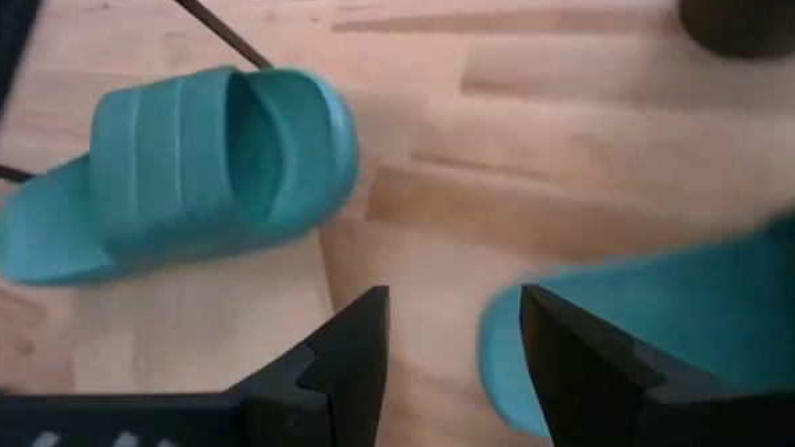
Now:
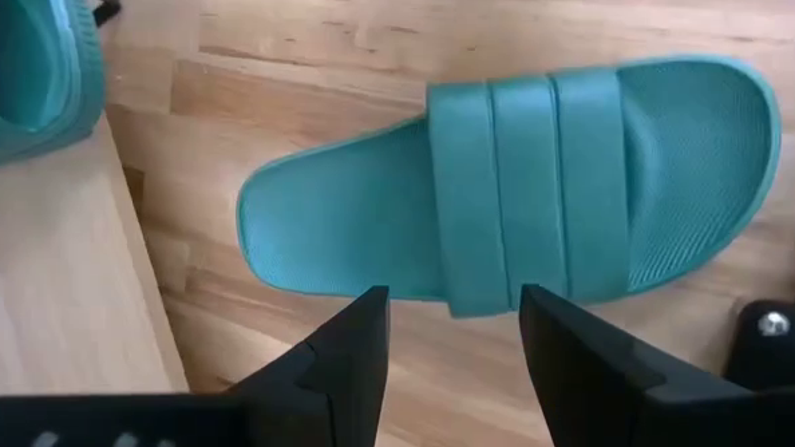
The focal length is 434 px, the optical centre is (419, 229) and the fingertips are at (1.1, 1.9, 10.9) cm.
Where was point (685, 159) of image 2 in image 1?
out of view
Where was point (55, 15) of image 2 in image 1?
[331, 112]
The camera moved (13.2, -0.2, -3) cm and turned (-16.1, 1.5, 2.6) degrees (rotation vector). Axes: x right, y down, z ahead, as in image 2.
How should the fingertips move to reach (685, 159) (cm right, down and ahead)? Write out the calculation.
In image 1: out of view, so can't triangulate
Estimated depth ~ 18.5 cm
Right of the camera ~ 11.5 cm
Down from the camera ~ -3.0 cm
Offset = (right, down, depth) - fingertips = (11.5, -3.0, 18.5) - (1.1, 1.9, 10.9) = (10.4, -4.9, 7.6) cm
Between the fingers? no
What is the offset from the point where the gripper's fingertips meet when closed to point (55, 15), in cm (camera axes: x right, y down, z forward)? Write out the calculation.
In image 1: (331, 112)
Lens distortion: small
With the camera's turn undone = (331, 112) rotated by (16.1, -1.5, -2.6) degrees = (298, -30)
Disparity in x = 298 - 55 = 243 px
Pixels from centre = 298 - 419 = -121 px
Depth = (focal length * move right - pixels from centre * move ahead) / disparity = (434 * 13.2 - (-121) * (-3)) / 243 = (5728.8 - 363) / 243 = 5365.8 / 243 = 22.1 cm
Right of the camera ~ -18.8 cm
Down from the camera ~ -11.1 cm
Offset = (right, down, depth) - fingertips = (-18.8, -11.1, 22.1) - (1.1, 1.9, 10.9) = (-19.9, -13.0, 11.2) cm
Between the fingers? no
